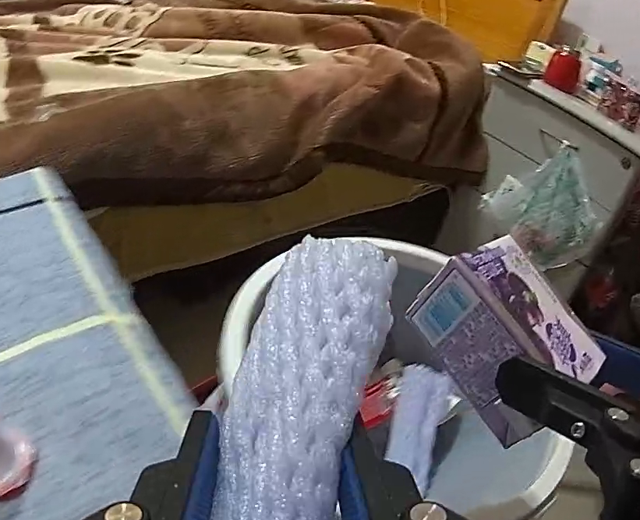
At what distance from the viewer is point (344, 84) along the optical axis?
84.1cm

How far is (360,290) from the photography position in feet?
0.419

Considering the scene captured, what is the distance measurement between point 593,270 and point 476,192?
1.087ft

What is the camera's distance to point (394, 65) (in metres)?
0.871

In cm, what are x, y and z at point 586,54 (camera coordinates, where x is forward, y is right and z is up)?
(110.0, 74.9, 58.1)

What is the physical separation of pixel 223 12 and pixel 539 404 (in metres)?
1.135

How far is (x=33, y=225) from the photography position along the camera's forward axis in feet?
1.036

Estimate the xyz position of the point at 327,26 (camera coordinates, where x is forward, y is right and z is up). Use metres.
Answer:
(1.047, 0.029, 0.554)

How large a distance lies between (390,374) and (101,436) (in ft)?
0.858

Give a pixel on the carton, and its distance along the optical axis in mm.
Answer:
[498,339], 159 mm

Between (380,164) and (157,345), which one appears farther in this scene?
(380,164)

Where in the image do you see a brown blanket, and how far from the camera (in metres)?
(163, 90), 0.654 metres

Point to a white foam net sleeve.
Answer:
(295, 433)

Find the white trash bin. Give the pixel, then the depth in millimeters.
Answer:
[537,480], 232 millimeters

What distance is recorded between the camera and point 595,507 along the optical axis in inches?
30.46

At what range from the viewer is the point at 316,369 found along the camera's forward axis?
0.114m

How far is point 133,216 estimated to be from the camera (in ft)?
1.998

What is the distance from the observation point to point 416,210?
1.127m

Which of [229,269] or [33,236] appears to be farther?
[229,269]

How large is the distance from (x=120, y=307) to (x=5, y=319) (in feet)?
0.244

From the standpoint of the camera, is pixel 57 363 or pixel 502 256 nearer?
pixel 502 256
